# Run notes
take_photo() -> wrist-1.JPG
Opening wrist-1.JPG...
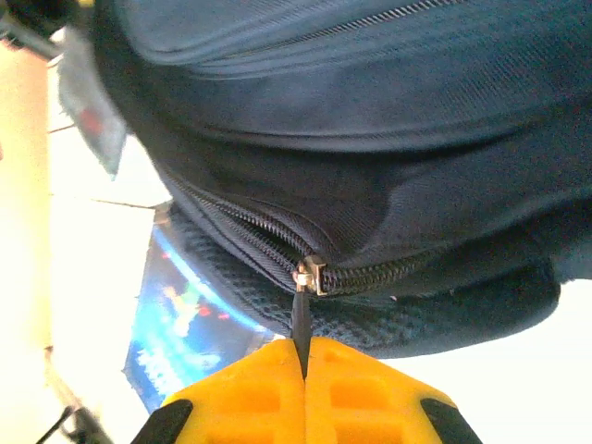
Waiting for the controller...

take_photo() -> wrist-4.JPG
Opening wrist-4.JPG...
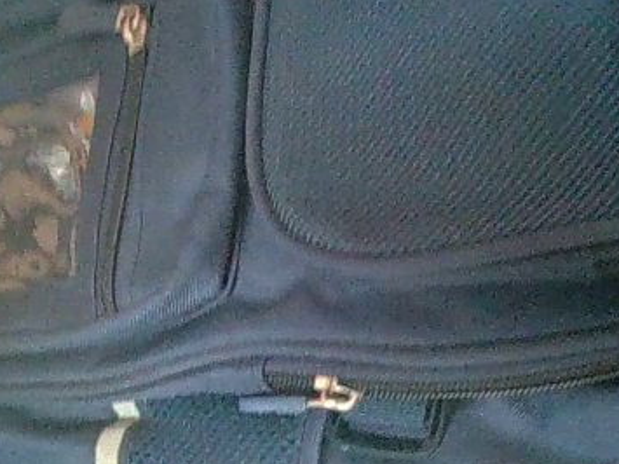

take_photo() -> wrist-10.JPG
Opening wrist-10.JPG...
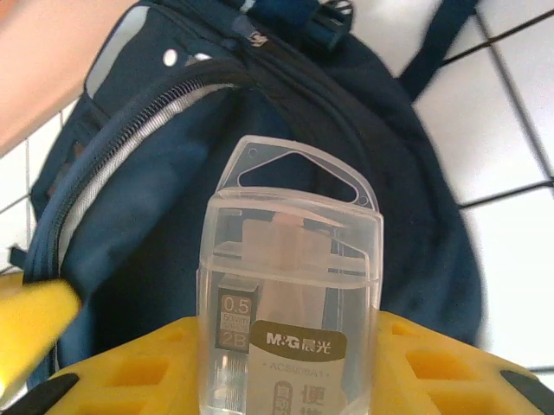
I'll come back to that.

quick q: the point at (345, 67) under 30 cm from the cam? yes
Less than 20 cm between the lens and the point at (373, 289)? yes
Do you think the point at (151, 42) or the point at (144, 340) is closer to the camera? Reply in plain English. From the camera's viewpoint, the closer of the point at (151, 42) and the point at (144, 340) is the point at (144, 340).
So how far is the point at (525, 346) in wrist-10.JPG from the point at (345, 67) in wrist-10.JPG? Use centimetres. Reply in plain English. The point at (345, 67) in wrist-10.JPG lies at a distance from the point at (525, 346) in wrist-10.JPG of about 20.4 cm.
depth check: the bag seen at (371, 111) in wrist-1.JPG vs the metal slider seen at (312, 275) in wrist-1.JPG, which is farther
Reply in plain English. Comparing the metal slider seen at (312, 275) in wrist-1.JPG and the bag seen at (371, 111) in wrist-1.JPG, the more distant object is the bag.
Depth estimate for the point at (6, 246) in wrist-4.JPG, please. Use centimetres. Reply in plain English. The point at (6, 246) in wrist-4.JPG has a depth from the camera of 26.0 cm.
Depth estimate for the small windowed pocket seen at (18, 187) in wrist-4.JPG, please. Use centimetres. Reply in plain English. The camera depth at the small windowed pocket seen at (18, 187) in wrist-4.JPG is 26.5 cm.
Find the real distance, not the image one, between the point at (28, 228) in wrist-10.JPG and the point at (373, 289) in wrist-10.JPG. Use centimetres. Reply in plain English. The segment joining the point at (28, 228) in wrist-10.JPG and the point at (373, 289) in wrist-10.JPG has a length of 57.8 cm.
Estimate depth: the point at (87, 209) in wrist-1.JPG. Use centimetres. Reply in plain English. The distance between the lens and the point at (87, 209) in wrist-1.JPG is 49.0 cm.
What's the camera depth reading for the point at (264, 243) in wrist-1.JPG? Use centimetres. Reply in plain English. The point at (264, 243) in wrist-1.JPG lies at roughly 12.4 cm from the camera.
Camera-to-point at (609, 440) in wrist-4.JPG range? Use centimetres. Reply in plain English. The point at (609, 440) in wrist-4.JPG has a depth from the camera of 14.6 cm.
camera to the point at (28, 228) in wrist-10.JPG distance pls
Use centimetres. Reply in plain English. The point at (28, 228) in wrist-10.JPG sits 50.4 cm from the camera.
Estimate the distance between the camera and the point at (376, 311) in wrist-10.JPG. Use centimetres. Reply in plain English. Looking through the camera, the point at (376, 311) in wrist-10.JPG is about 8.0 cm away.
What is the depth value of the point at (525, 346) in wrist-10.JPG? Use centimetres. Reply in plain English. Relative to the camera, the point at (525, 346) in wrist-10.JPG sits at a depth of 19.5 cm.
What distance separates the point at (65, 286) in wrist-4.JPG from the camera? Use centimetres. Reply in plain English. The distance from the camera to the point at (65, 286) in wrist-4.JPG is 22.8 cm.
